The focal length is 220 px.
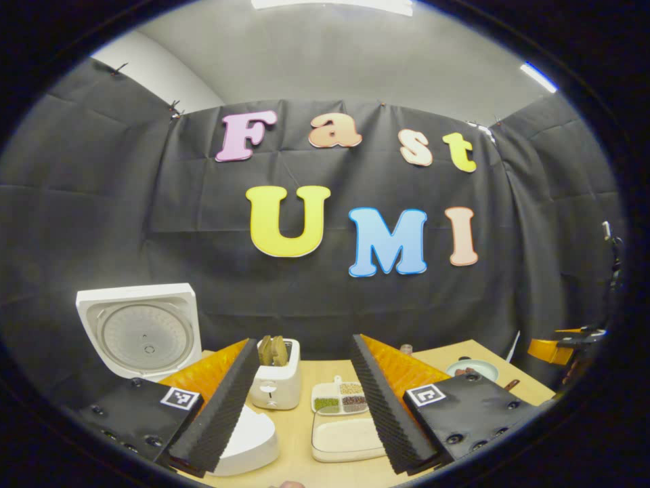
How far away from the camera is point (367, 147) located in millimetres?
909

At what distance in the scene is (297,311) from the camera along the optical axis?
33.29 inches

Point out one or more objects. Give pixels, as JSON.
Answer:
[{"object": "rice tray", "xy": [345, 436]}]

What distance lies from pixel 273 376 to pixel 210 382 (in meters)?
0.452

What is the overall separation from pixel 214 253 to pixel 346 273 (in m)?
0.552

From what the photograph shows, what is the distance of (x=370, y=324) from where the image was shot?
34.08 inches

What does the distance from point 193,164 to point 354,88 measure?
2086 millimetres

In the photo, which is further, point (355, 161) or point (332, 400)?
point (355, 161)

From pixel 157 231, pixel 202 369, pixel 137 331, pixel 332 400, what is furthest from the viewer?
pixel 157 231

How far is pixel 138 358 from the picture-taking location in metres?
0.257

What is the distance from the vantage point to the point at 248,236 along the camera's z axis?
83.4cm

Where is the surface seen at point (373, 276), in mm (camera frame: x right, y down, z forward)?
(204, 150, 877)

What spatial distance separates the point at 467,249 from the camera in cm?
89.8

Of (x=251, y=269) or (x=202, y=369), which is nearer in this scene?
(x=202, y=369)

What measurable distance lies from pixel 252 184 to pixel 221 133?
1.287 ft

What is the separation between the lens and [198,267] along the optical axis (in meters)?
0.794

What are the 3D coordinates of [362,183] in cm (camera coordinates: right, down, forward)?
(16.8, -29.9, 90.2)

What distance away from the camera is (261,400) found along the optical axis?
40.7 cm
